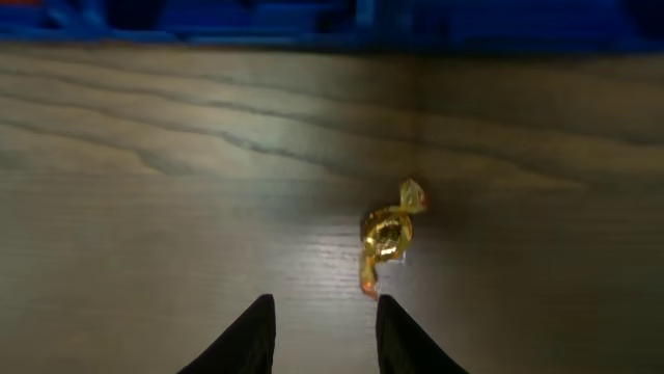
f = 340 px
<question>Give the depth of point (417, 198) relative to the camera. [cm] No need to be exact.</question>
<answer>That's 15cm.</answer>
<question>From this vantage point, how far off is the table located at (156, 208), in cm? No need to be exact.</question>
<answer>Depth: 17cm.</answer>
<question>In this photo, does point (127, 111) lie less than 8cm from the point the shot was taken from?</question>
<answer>No</answer>
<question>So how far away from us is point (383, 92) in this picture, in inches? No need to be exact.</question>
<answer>Somewhere near 6in.</answer>
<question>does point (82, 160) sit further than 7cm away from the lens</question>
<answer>Yes</answer>
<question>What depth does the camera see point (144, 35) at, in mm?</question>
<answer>Point (144, 35) sits about 123mm away.</answer>
